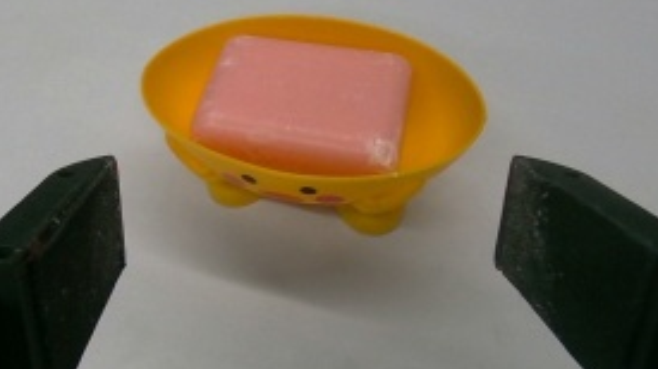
### Estimate the camera's range to the dish.
(1) 350 mm (2) 193 mm
2

### How long is the dish from one end to the other?
(1) 122 mm (2) 277 mm (3) 184 mm
1

